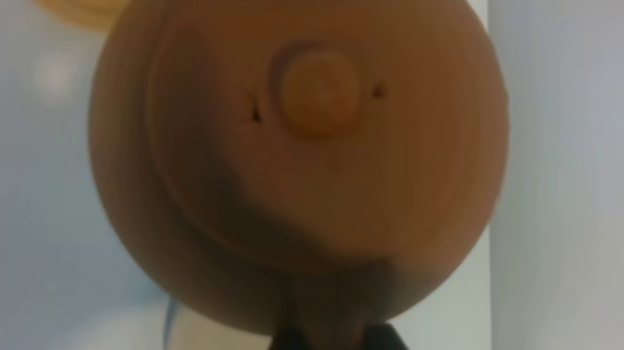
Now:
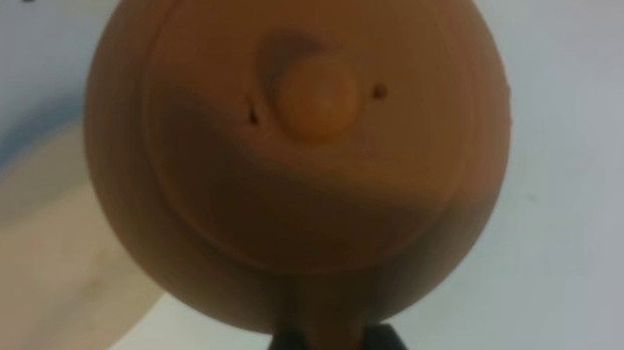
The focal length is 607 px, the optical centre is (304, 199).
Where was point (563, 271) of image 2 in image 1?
out of view
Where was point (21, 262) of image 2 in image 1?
[225, 338]
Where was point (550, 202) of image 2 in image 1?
out of view
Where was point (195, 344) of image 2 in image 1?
out of view
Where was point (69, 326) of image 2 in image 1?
out of view
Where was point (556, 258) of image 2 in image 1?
out of view
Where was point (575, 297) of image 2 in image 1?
out of view
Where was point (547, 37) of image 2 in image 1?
out of view
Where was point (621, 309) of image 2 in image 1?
out of view
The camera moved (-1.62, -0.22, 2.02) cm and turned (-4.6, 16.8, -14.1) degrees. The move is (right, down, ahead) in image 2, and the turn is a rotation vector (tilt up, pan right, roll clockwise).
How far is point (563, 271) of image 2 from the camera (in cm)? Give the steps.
Match in image 1: out of view, so can't triangulate
Depth ~ 40.7 cm
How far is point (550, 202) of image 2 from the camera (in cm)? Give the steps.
Match in image 1: out of view, so can't triangulate
Depth ~ 38.6 cm
